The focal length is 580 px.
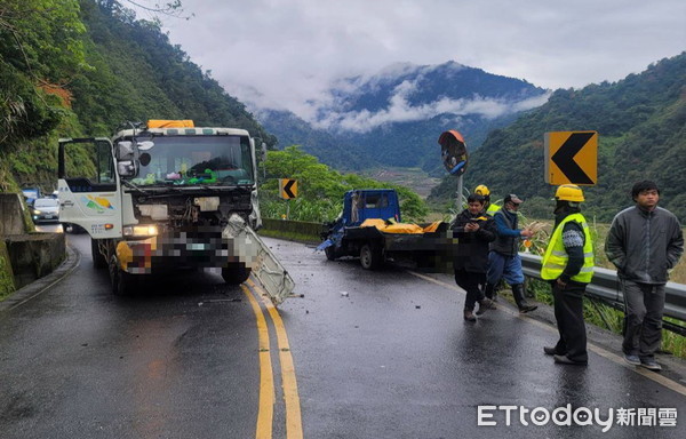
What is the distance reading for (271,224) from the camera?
27.8 m

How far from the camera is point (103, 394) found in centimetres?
498

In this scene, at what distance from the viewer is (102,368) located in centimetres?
576

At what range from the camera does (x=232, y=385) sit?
5137 millimetres

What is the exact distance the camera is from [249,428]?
4203 mm

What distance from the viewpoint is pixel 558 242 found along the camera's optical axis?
5902 mm

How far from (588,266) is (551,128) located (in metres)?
58.8

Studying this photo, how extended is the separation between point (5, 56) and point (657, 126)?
46123mm

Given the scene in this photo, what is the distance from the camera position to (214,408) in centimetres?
459

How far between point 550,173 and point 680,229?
251 cm

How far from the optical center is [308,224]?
2369 centimetres

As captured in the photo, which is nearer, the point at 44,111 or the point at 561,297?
the point at 561,297

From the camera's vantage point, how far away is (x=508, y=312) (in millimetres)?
8492

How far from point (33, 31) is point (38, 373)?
12700mm

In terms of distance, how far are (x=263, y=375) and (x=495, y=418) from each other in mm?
2131

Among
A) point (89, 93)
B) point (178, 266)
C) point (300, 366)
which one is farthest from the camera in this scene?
point (89, 93)

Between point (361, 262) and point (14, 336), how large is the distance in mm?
7883

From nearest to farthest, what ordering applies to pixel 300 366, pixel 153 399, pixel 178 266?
pixel 153 399
pixel 300 366
pixel 178 266

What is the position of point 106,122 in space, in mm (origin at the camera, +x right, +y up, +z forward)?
(-22276, 9115, 55125)

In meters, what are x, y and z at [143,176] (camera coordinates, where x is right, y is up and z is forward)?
(-3.25, 0.70, 9.52)

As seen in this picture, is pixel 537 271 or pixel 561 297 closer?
pixel 561 297

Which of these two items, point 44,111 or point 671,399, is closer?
point 671,399

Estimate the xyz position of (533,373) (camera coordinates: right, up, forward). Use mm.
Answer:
(1831, -1479, 5621)
